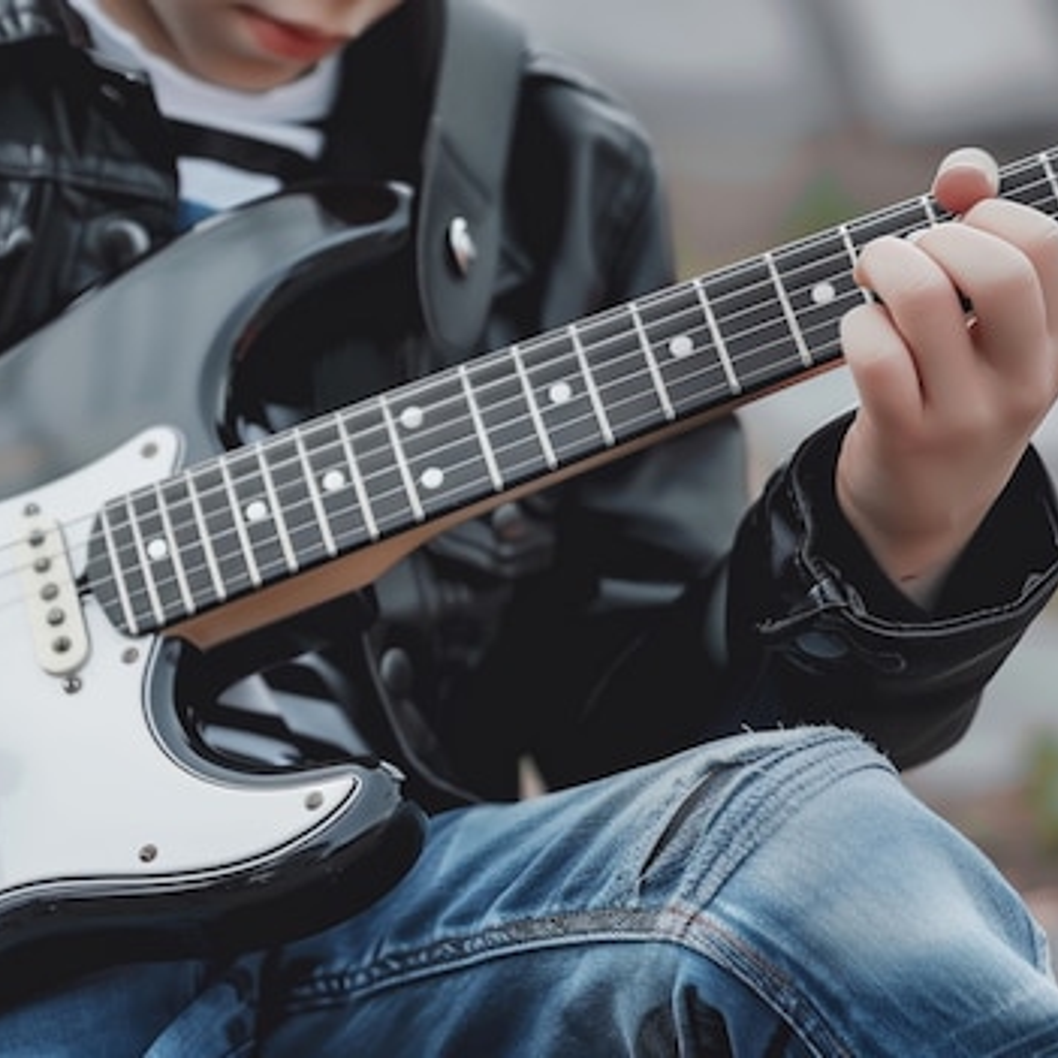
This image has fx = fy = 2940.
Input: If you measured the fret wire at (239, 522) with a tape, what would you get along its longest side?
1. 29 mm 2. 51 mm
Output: 2
